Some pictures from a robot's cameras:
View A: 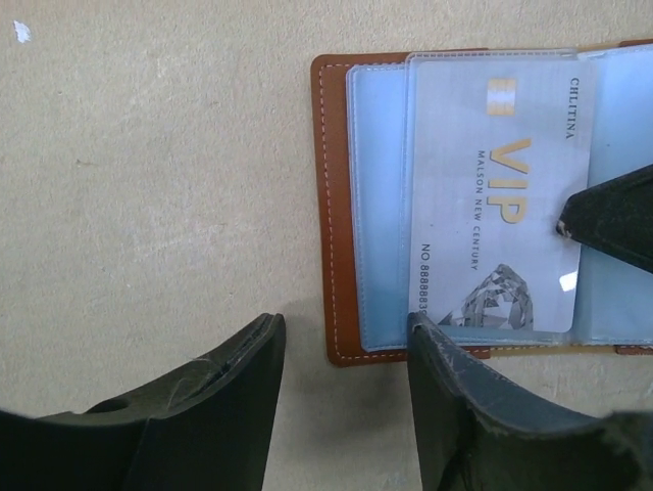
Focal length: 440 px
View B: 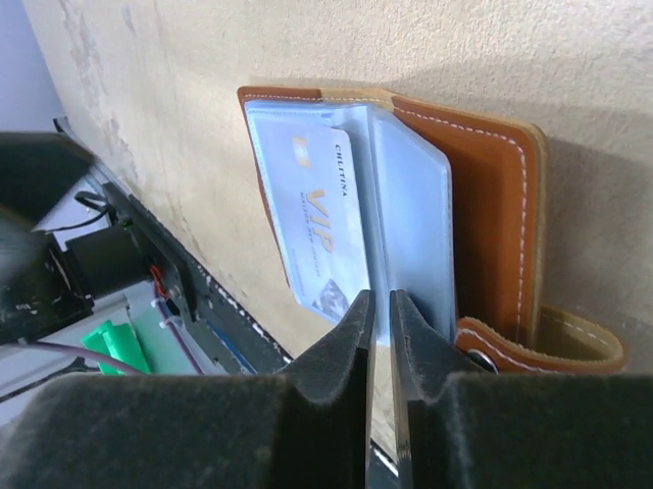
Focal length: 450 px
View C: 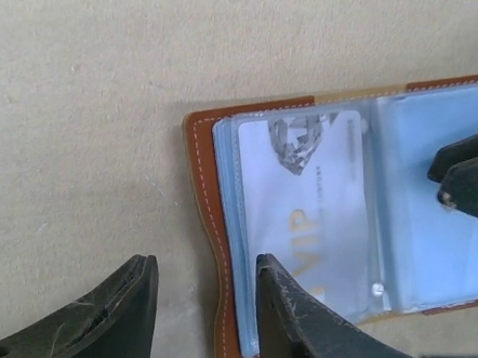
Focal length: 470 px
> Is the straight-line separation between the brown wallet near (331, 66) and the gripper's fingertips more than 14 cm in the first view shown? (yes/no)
No
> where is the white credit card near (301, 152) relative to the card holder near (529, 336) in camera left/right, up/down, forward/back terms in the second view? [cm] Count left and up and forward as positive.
6.5, 5.6, 5.3
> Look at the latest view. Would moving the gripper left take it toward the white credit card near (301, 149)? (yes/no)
No
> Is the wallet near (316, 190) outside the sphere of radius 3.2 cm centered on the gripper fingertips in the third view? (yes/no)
Yes
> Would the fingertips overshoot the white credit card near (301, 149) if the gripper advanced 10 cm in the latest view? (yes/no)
Yes
